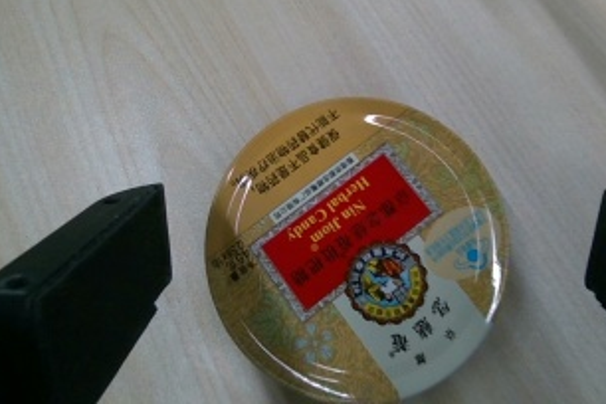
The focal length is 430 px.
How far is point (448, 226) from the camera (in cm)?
9.9
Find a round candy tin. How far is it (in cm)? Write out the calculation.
Location: (359, 244)
Endpoints: (206, 250), (507, 250)
Span in pixels = 507 - 206 = 301 px
Real span ~ 6.9 cm
Distance = focal length * real span / span in pixels = 430 * 6.9 / 301 = 9.9 cm
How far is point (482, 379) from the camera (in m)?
0.112
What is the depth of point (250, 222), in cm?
10.0
